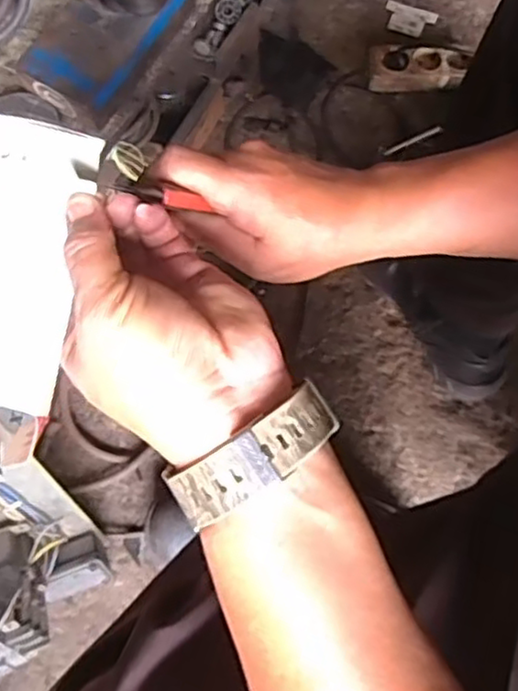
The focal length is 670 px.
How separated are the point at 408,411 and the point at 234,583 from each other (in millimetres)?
578

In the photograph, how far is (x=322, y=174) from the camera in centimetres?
37.4

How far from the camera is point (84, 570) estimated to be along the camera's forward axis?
74.6 cm

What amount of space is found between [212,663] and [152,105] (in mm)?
610

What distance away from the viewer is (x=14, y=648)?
65.2 centimetres

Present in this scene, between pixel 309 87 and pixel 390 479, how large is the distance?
51.2 centimetres

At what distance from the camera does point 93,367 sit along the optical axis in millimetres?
289

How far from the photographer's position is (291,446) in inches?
10.91

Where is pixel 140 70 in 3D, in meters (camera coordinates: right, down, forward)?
(-0.109, -0.253, 0.576)

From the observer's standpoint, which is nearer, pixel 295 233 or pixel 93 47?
pixel 295 233

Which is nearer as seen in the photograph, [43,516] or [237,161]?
[237,161]

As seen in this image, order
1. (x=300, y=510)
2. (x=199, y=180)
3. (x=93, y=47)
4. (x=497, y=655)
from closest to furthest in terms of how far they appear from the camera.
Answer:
(x=300, y=510) → (x=199, y=180) → (x=497, y=655) → (x=93, y=47)

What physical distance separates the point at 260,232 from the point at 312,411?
11.5cm

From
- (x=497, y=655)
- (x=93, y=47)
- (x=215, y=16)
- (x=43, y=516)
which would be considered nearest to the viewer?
(x=497, y=655)

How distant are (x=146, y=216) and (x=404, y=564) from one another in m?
0.265

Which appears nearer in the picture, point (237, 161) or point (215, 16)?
point (237, 161)

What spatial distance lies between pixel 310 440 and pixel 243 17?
0.477 m

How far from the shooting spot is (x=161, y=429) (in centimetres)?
28.5

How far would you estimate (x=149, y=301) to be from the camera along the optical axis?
27.8 cm

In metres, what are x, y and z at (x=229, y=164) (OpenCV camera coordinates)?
(-0.016, -0.100, 0.353)

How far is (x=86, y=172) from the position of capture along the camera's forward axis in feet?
0.993

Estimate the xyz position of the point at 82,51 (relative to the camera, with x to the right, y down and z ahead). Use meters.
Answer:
(-0.152, -0.254, 0.536)

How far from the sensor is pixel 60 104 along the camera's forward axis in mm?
556
